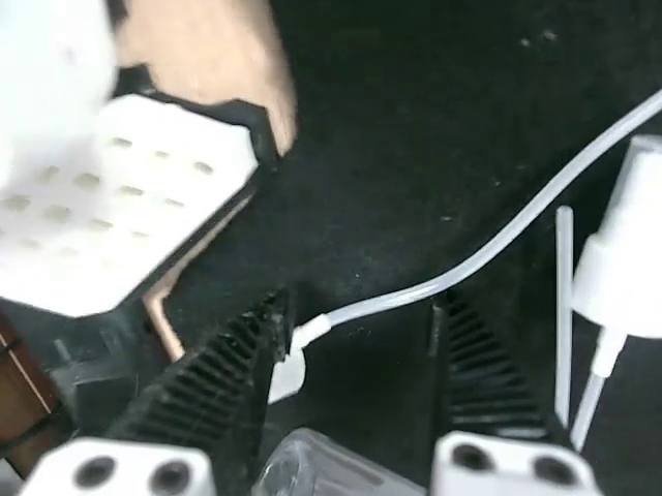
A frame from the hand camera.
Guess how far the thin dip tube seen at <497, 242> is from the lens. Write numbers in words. twelve centimetres
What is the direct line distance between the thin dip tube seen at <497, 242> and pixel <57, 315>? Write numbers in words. twelve centimetres
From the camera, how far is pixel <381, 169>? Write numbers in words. eleven centimetres
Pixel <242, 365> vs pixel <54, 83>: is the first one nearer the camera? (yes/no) no
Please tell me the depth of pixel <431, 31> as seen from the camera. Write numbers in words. ten centimetres
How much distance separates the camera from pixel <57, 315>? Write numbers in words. thirteen centimetres
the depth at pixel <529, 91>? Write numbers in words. eleven centimetres
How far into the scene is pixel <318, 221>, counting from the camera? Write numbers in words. twelve centimetres
